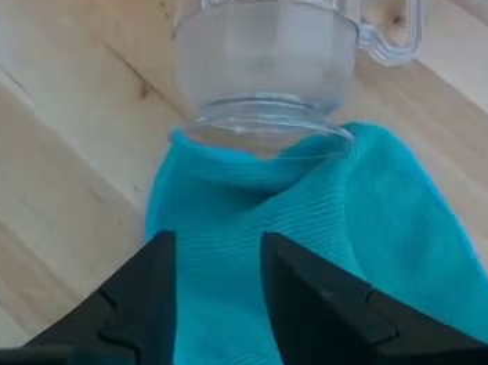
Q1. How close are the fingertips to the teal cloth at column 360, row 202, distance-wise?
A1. 99mm.

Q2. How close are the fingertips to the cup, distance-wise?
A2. 71mm.

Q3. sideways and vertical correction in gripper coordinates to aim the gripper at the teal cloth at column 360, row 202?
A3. 61mm to the right and 21mm down.

